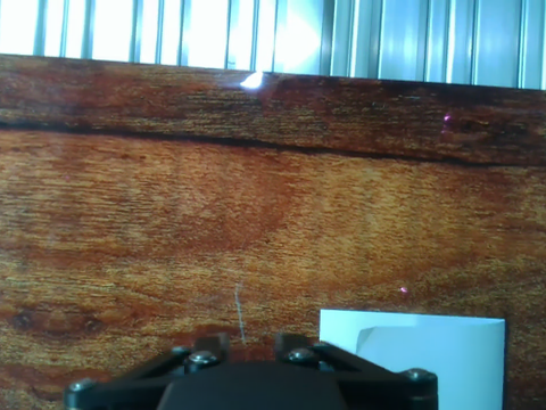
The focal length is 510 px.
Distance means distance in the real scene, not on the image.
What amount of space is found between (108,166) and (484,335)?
1.114 feet

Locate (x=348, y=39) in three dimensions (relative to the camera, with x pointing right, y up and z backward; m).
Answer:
(0.063, 0.139, -0.433)

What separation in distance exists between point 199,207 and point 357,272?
14.2 centimetres

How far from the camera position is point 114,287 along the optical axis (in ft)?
1.39

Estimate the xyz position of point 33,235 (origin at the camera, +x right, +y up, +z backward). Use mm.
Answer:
(-198, -25, -422)

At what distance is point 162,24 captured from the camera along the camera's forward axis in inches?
16.86

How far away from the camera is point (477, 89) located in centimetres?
43.4

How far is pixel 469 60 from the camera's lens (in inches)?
17.12

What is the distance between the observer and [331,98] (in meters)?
0.43

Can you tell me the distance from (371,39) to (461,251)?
191 mm

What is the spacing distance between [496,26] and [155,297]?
0.36m

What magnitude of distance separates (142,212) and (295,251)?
0.13 metres

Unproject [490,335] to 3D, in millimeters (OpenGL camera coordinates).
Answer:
(179, -107, -429)

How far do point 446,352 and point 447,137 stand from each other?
17.7cm

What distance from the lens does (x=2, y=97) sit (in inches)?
16.63

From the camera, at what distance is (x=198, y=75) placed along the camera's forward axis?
42.7 cm

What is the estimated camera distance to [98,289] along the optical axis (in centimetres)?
42.4

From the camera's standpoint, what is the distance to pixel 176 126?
427 millimetres
